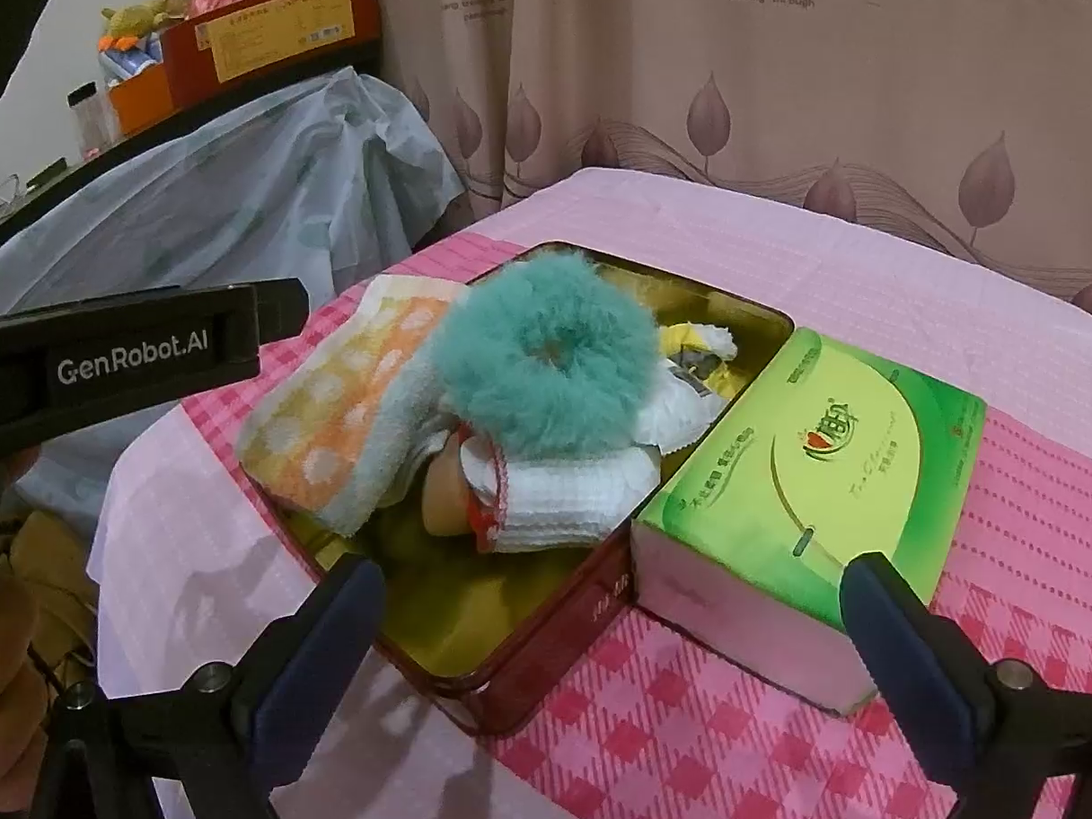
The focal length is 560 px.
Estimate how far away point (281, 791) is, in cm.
14.1
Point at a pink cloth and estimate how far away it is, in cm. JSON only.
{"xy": [797, 816], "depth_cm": 13.8}
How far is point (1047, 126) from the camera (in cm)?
30.7
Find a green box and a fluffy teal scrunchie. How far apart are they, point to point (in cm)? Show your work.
Green box: pixel (842, 452), depth ≈ 17.9 cm
Fluffy teal scrunchie: pixel (543, 358), depth ≈ 19.5 cm
Difference in the image plane ≈ 10.9 cm
Depth difference = 19.5 − 17.9 = 1.6 cm
Total distance = √(difference in the image plane² + depth difference²) = √(10.9² + 1.6²) = 11.0 cm
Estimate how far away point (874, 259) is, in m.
0.420
